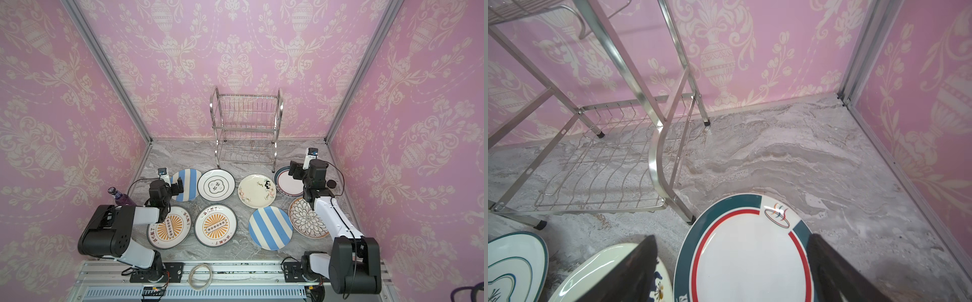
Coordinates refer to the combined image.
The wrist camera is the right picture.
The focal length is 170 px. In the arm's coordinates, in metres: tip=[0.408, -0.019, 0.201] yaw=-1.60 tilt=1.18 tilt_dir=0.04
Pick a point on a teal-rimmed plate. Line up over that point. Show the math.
Teal-rimmed plate: pixel (749, 261)
Where the gripper would land: (752, 278)
Gap right in the image ≈ -0.003 m
Gap up in the image ≈ 0.020 m
Image right, in the arm's axes = (cos(yaw), sin(yaw)) = (cos(-1.60), sin(-1.60)) = (-0.029, -1.000)
Image up, in the arm's axes = (-sin(yaw), cos(yaw)) = (1.000, -0.029)
Move = gap right * image right + gap up * image up = -0.003 * (-0.029, -1.000) + 0.020 * (1.000, -0.029) = (0.020, 0.002) m
Target = tip + move = (0.408, -0.019) + (0.020, 0.002) = (0.428, -0.017) m
Distance to move = sqrt(0.020^2 + 0.002^2) = 0.02010 m
Lined up before moving (within 0.02 m)? 0.02010 >= 0.02, so no
